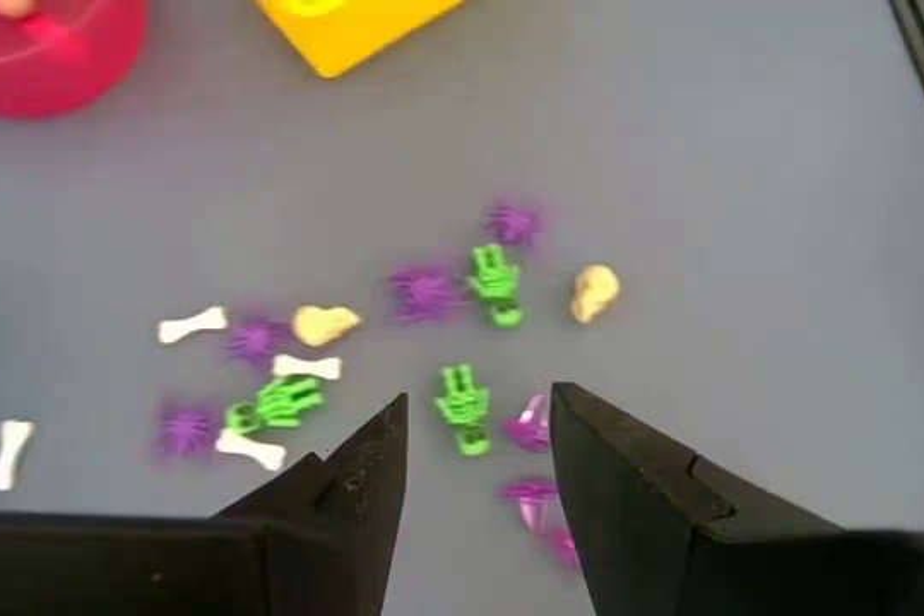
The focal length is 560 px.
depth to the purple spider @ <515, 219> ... 0.24 m
